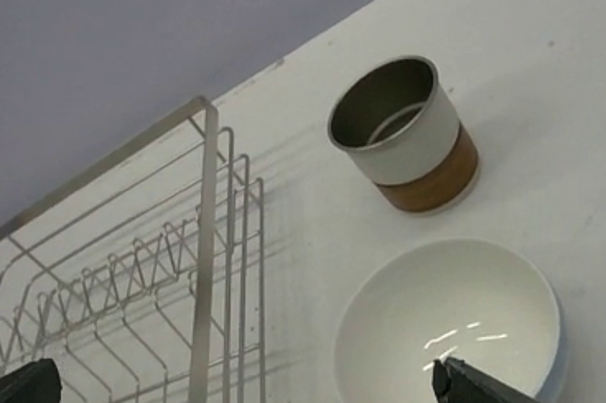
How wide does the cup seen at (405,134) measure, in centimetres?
7.0 centimetres
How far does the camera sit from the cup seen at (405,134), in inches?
15.1 inches
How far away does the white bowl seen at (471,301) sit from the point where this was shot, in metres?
0.367 metres
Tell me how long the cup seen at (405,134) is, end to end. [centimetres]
10.2 centimetres
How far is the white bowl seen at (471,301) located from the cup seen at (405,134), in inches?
4.2 inches
